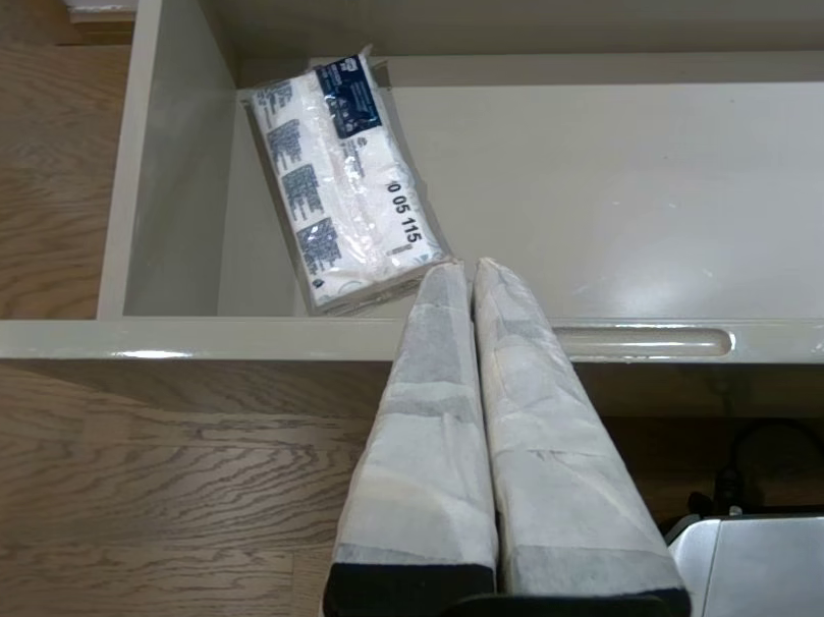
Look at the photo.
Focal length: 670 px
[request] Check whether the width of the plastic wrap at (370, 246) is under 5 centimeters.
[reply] Nope.
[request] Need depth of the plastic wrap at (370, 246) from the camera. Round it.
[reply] About 49 centimeters.
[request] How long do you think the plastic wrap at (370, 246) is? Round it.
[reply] About 19 centimeters.
